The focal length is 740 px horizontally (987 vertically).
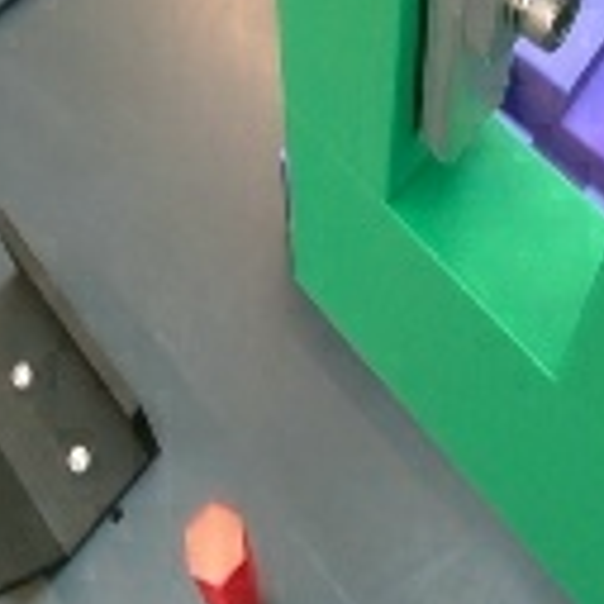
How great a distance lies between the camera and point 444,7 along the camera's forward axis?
112 mm

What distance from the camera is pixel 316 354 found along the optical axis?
412 millimetres

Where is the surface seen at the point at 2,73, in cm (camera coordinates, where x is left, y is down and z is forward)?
(19.9, -11.5, 49.5)

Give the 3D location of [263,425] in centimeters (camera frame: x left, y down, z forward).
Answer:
(1.9, 4.8, 39.9)

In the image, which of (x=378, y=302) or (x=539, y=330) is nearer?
(x=539, y=330)

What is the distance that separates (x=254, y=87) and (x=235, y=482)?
196 millimetres

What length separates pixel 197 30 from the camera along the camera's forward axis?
0.50 meters

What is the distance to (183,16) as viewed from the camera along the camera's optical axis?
0.51 m

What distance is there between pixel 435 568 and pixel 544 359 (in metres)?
0.26

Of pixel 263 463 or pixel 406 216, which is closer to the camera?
pixel 406 216

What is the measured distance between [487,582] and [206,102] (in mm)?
274

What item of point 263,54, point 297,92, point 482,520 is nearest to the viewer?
point 297,92

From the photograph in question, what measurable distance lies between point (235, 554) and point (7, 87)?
0.32 m

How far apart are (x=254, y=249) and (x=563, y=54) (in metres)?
0.20

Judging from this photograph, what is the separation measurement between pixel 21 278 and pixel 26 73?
0.407ft

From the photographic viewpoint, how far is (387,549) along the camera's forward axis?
373mm

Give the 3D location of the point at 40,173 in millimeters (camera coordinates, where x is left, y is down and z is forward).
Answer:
(161, -60, 464)

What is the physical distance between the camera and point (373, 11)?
0.382ft

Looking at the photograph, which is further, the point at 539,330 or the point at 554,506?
the point at 554,506

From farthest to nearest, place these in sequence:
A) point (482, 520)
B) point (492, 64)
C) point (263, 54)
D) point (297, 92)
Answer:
point (263, 54) → point (482, 520) → point (297, 92) → point (492, 64)

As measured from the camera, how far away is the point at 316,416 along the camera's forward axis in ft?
1.31

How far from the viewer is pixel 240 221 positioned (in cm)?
44.5

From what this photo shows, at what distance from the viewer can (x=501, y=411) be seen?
0.495 feet
